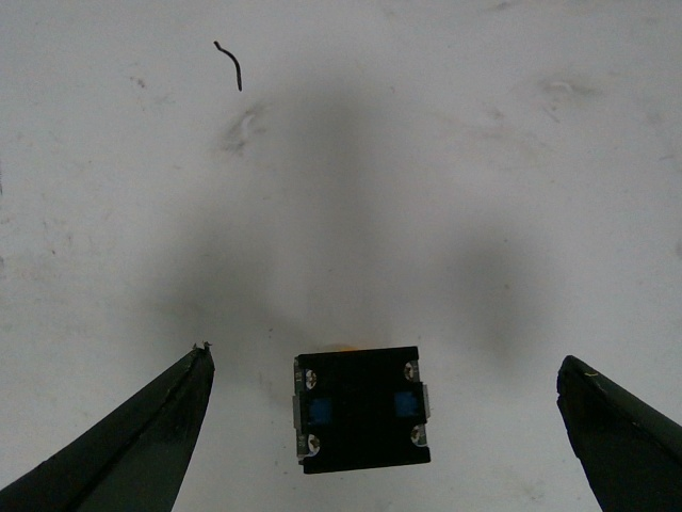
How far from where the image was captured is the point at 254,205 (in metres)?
0.20

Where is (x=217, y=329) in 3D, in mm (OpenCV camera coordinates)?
(-54, 29, 185)

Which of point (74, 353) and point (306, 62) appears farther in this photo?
point (306, 62)

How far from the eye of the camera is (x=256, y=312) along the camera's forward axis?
0.19 metres

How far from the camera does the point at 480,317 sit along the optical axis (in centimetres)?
19.1

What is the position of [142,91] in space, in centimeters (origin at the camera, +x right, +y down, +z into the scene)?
(-10.2, -8.8, 21.7)

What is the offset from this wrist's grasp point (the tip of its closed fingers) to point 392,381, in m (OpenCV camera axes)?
(0.005, 0.010, 0.011)

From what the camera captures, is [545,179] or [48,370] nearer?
[48,370]

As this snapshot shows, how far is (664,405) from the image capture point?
18.5cm

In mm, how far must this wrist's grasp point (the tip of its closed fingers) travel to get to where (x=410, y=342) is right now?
89

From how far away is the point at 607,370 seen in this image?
0.616ft

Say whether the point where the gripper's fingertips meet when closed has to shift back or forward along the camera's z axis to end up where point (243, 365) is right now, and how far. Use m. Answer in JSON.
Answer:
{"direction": "forward", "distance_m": 0.079}

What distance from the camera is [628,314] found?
0.20m

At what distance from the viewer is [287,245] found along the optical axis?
19.7 cm

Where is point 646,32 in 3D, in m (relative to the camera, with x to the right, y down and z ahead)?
(0.175, -0.132, 0.243)

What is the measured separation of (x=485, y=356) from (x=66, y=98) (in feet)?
0.79

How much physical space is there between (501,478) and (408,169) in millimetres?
144

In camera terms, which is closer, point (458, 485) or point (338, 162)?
point (458, 485)

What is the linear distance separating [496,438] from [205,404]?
131mm

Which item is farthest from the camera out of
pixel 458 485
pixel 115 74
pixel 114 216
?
pixel 115 74

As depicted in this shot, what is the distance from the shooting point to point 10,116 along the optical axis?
0.21 m

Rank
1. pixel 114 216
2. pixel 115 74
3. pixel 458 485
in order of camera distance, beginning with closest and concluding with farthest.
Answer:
pixel 458 485 → pixel 114 216 → pixel 115 74

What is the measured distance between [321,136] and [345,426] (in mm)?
149

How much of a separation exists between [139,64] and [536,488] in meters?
0.28

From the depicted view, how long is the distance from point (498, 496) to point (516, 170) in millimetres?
150

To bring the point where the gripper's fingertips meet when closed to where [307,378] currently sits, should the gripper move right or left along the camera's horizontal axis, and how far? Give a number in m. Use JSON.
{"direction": "left", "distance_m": 0.018}

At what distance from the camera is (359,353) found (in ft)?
0.38
